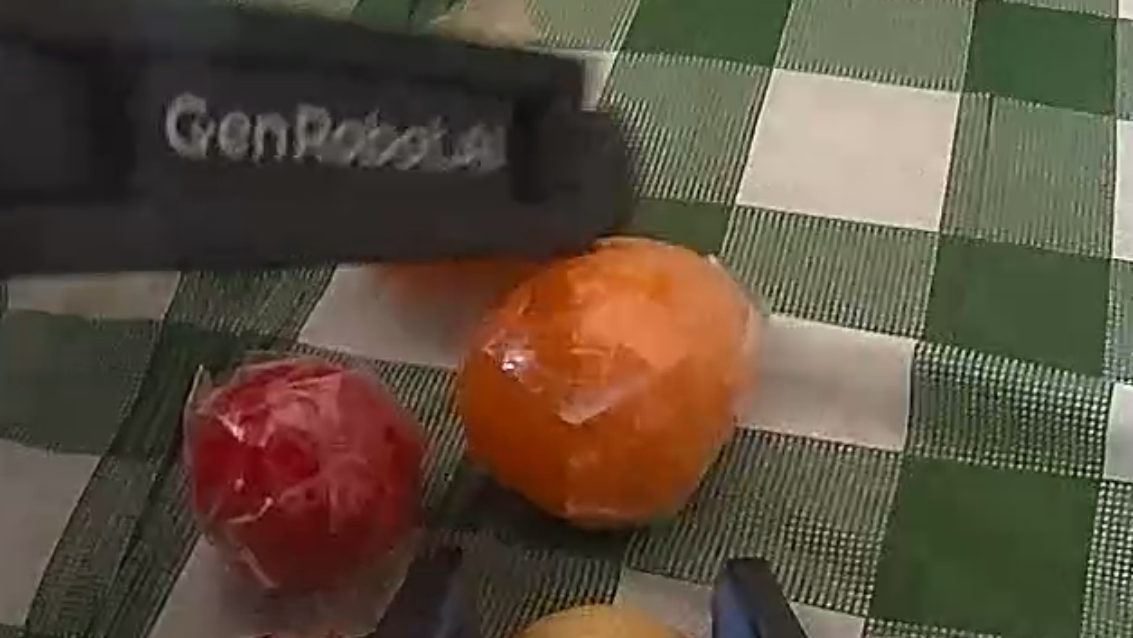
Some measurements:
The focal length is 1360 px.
If the red fruit seen at <304, 456> slid steadily leftward across the picture while the orange fruit seen at <606, 382> stayed put, would their side-to-side gap shrink at first?
Answer:
No
Would the red fruit seen at <304, 456> survive a crop that discards the right half of the image?
Answer:
Yes
